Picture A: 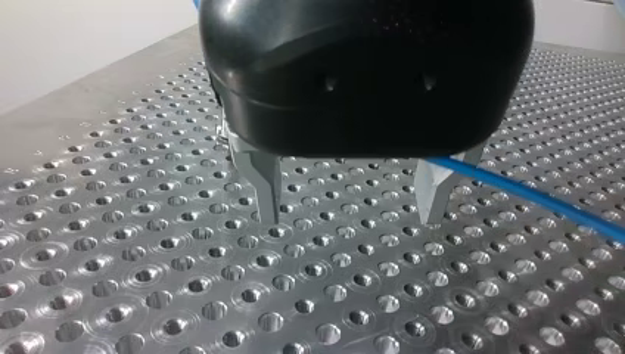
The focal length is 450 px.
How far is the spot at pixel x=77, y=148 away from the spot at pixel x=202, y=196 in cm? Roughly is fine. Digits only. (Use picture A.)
8
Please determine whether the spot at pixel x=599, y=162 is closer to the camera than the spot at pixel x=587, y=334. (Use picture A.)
no
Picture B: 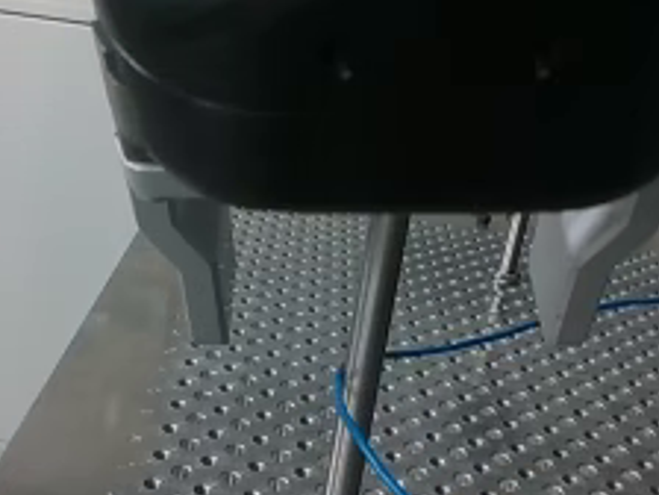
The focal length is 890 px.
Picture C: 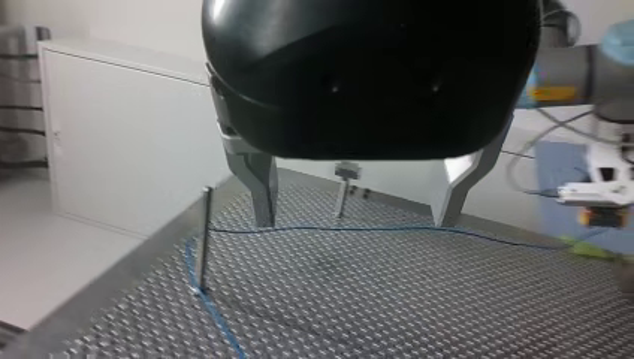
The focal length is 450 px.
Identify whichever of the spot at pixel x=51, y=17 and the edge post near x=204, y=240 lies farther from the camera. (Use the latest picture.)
spot at pixel x=51, y=17
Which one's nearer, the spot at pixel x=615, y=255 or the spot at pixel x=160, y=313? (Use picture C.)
spot at pixel x=160, y=313
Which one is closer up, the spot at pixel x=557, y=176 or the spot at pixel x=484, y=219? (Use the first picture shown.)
spot at pixel x=484, y=219
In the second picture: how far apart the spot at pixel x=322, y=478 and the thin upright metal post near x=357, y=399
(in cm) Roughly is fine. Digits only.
11
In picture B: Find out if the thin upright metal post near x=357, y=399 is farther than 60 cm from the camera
no
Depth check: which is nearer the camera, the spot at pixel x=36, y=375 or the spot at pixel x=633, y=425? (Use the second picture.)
spot at pixel x=633, y=425
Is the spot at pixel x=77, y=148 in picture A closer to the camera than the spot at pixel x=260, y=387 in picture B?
yes
